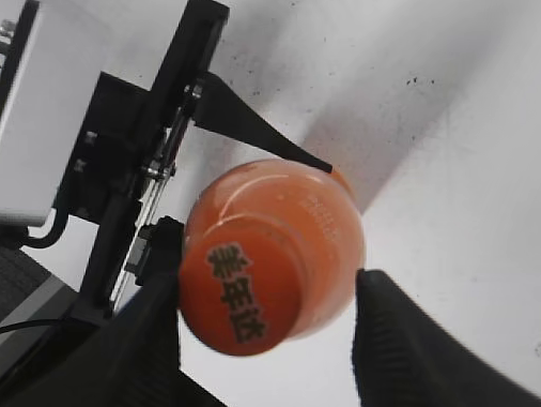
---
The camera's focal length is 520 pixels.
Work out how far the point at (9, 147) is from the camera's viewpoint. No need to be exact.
It's 17 centimeters away.
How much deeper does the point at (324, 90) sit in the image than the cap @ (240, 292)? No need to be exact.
24 centimeters behind.
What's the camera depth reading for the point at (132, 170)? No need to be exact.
It's 22 centimeters away.
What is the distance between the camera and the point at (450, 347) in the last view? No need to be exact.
It's about 9 centimeters away.
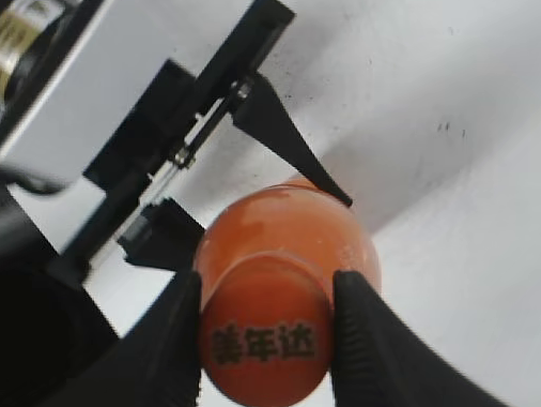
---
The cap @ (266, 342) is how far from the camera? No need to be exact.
The cap @ (266, 342) sits about 11 centimeters away.
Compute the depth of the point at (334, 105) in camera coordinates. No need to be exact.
Its depth is about 35 centimeters.
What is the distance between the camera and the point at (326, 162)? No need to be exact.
About 35 centimeters from the camera.
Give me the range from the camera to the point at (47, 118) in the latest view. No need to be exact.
It's 15 centimeters away.
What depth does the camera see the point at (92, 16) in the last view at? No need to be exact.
It's about 15 centimeters away.
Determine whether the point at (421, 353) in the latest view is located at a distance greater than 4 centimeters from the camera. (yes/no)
Yes.
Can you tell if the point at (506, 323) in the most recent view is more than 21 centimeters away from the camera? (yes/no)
Yes.
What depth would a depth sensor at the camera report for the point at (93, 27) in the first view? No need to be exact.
17 centimeters from the camera.
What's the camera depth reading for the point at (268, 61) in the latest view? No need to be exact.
35 centimeters.
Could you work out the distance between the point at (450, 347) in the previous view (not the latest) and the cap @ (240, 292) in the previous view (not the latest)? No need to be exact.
Close to 5 centimeters.
